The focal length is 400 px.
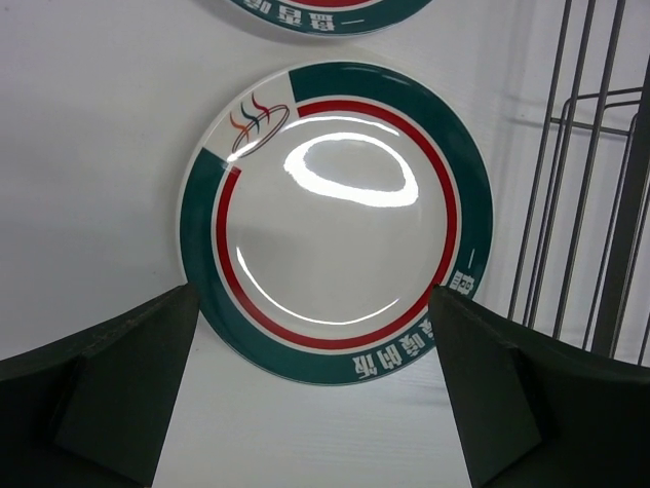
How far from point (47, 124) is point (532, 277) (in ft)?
1.069

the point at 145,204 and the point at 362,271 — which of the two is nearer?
the point at 145,204

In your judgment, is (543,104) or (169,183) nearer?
(169,183)

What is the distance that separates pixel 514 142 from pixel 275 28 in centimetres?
17.5

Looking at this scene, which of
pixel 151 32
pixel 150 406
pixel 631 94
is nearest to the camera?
pixel 150 406

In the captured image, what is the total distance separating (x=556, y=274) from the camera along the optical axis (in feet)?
0.995

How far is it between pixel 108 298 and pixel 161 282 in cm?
3.1

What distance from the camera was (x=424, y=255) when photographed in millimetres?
274

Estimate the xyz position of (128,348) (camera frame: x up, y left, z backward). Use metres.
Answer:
(-0.026, 0.049, -0.101)

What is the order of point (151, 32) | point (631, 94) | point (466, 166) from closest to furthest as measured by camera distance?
point (151, 32) < point (466, 166) < point (631, 94)

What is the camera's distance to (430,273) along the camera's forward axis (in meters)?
0.276

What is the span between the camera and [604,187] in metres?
0.300

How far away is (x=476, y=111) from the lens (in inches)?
10.51

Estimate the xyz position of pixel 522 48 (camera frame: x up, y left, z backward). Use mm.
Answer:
(131, -133, -267)

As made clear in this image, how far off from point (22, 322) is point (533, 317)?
1.091 ft

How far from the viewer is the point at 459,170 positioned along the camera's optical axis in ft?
0.856

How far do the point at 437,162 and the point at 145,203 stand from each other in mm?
181

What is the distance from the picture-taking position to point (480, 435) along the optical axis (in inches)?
4.08

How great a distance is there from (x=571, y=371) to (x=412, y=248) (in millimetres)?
205

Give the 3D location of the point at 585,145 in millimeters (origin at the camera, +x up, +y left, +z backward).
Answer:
(72, -192, -291)

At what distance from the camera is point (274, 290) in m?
0.255

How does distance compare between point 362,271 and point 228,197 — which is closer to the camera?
point 228,197

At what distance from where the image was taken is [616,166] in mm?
300
